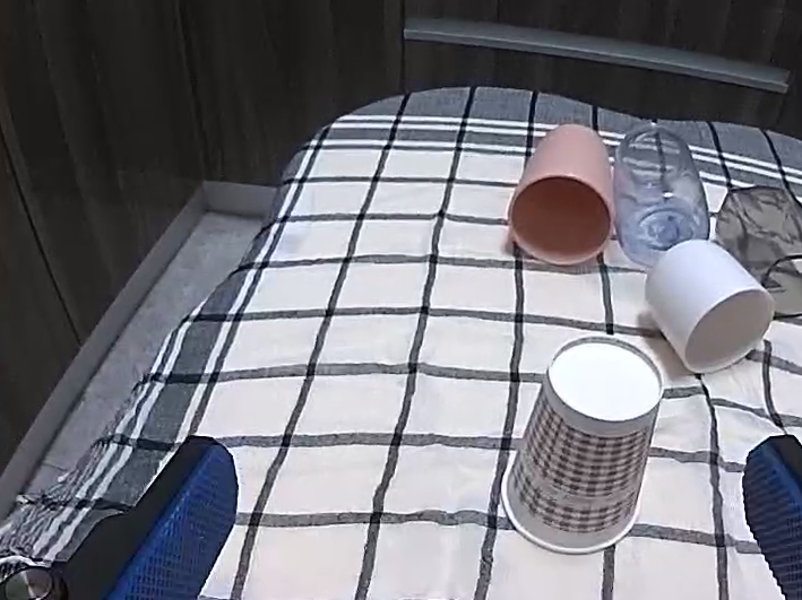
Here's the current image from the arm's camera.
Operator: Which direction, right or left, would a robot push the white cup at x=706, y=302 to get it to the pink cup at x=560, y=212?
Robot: left
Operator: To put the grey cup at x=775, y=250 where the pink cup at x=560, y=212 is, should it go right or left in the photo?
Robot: left
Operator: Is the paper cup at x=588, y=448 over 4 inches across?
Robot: No.
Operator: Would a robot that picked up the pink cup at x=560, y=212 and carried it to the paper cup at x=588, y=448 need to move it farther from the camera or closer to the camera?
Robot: closer
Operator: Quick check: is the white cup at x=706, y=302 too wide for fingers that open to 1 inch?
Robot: Yes.
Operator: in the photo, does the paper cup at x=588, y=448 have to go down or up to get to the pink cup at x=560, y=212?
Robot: up
